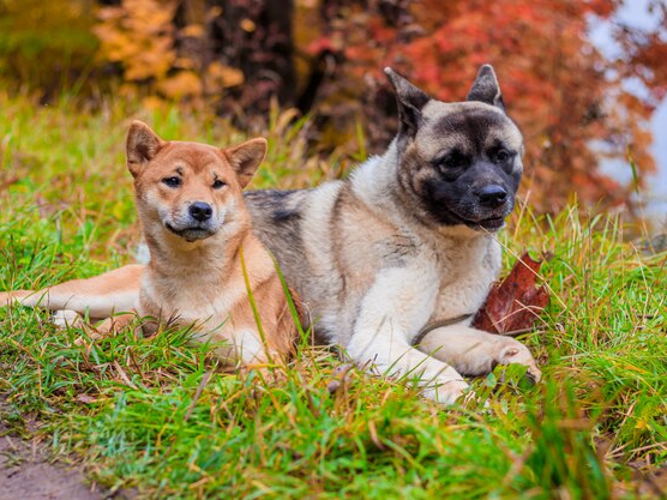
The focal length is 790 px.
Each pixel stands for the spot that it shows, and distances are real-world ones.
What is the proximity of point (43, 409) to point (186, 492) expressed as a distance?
96cm

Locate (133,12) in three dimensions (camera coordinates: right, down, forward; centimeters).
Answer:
(-260, -309, 1025)

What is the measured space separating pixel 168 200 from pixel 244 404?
3.84ft

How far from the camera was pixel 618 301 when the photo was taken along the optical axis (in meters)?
4.56

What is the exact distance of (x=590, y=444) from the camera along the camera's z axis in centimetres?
343

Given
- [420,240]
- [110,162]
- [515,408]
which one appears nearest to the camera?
[515,408]

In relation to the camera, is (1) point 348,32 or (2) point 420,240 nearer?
(2) point 420,240

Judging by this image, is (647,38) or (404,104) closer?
(404,104)

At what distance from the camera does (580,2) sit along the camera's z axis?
9.18 m

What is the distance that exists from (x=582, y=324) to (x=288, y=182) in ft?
10.7

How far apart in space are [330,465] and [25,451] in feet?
4.33

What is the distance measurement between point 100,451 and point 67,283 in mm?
1690

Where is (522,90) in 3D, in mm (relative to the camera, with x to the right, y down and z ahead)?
(2170, -1833, 9128)

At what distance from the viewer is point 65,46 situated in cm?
1183

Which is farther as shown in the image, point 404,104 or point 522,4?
point 522,4

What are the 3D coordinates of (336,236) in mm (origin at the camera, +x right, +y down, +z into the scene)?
(18, -78, 4712)

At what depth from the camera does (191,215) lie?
148 inches

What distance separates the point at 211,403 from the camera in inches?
129

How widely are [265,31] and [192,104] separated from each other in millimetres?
1824

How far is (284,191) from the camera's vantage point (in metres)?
5.34

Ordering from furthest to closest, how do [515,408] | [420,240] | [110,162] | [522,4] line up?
[522,4]
[110,162]
[420,240]
[515,408]

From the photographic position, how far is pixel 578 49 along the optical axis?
31.2ft

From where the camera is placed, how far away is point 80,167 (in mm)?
6881
